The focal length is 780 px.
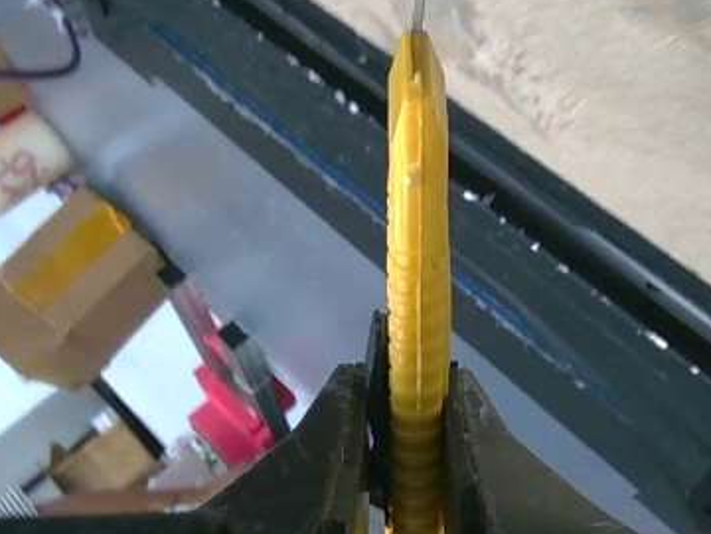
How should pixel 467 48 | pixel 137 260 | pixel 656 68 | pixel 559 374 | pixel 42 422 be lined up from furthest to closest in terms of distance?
pixel 42 422 → pixel 137 260 → pixel 559 374 → pixel 467 48 → pixel 656 68

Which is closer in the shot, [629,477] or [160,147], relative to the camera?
[629,477]

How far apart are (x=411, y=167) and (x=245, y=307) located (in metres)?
0.647

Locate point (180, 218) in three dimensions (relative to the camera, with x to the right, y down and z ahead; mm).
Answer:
(-154, -43, 706)

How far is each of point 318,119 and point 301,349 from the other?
0.360 meters

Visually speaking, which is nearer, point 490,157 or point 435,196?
point 435,196

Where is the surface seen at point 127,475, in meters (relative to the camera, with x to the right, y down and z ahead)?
(-0.658, 0.604, 2.288)

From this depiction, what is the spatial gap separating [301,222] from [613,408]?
8.77 inches

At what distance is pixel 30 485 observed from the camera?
233.4 centimetres

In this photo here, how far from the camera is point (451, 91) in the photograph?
0.274m

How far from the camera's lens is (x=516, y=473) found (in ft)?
0.292

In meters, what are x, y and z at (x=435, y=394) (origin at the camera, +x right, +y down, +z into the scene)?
(0.013, 0.020, 0.120)

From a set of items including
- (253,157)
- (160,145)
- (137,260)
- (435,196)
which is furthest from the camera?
(137,260)

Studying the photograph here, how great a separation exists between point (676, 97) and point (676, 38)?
0.68 inches

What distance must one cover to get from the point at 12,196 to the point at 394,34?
28.83 inches

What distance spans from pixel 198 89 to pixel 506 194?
0.227 meters

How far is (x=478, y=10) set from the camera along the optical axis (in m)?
0.234

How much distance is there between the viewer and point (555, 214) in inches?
10.86

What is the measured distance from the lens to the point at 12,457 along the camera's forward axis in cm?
234.9

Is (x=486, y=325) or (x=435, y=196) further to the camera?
(x=486, y=325)

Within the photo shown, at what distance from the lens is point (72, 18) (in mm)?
553

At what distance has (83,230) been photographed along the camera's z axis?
861mm

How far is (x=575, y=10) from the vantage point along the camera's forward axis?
204 millimetres
